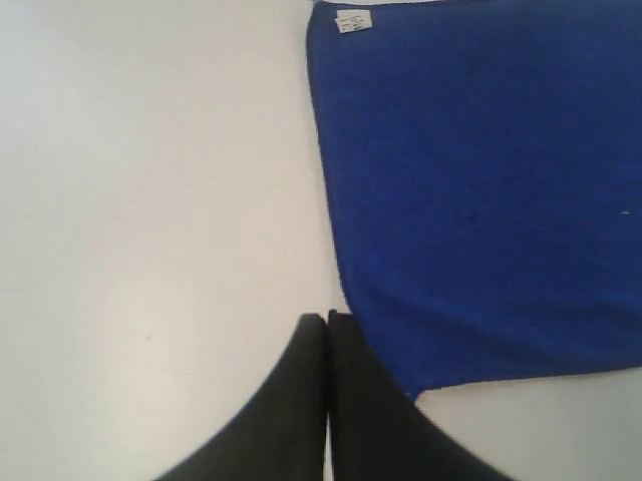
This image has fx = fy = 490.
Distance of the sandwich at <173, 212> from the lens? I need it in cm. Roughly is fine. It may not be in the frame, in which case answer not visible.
not visible
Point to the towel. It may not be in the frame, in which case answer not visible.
<482, 191>
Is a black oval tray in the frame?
no
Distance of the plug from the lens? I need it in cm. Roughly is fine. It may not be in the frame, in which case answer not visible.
not visible
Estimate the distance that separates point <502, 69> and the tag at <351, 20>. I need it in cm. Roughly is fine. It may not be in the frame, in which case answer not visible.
approx. 12 cm
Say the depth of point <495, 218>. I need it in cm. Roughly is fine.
approx. 34 cm
